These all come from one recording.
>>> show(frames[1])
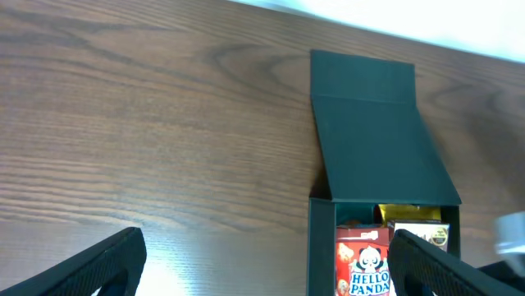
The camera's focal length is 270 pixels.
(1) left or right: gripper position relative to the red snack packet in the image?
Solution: left
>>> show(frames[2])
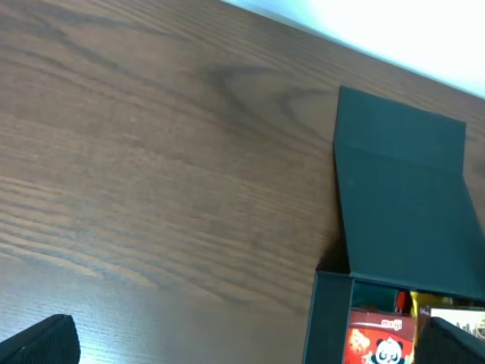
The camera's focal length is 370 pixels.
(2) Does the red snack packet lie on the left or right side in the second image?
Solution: right
